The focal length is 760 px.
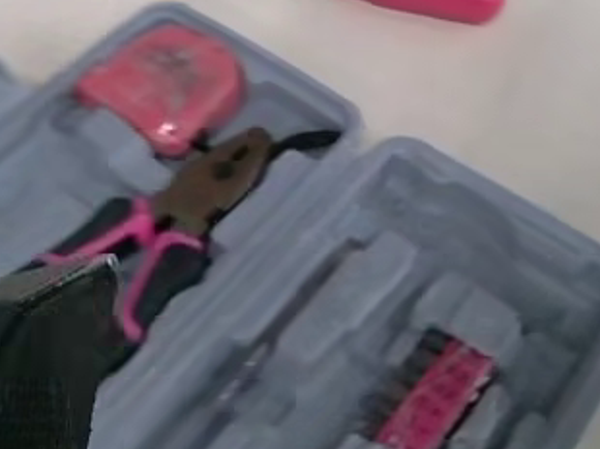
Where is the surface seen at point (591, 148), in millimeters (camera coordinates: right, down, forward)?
(130, -34, 337)

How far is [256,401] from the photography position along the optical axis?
25.7 cm

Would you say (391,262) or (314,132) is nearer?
(391,262)

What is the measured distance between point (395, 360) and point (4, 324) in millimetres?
206

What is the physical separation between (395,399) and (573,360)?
6.7 centimetres

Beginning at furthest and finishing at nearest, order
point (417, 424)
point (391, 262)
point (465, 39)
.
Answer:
point (465, 39) > point (391, 262) > point (417, 424)

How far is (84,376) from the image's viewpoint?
3.52 inches

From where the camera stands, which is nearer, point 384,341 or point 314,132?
point 384,341

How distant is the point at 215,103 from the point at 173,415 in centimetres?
13.1

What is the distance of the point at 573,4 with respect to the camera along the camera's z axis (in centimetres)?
38.8

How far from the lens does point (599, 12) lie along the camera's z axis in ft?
1.26

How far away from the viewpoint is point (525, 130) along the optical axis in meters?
0.34

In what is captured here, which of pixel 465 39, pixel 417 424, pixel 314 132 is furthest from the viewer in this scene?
pixel 465 39

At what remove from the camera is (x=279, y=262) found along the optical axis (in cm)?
27.9

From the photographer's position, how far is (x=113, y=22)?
0.37 meters

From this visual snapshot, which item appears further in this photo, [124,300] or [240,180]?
[240,180]

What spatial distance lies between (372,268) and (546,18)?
185mm

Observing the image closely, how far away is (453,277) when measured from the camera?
279 millimetres

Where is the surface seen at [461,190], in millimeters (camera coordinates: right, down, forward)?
(64, -13, 300)

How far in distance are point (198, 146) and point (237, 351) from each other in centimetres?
9.4

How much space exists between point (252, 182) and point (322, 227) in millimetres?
35

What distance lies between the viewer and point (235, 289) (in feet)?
0.89

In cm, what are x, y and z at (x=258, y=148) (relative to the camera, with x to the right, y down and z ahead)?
(-1.6, -3.1, 30.9)
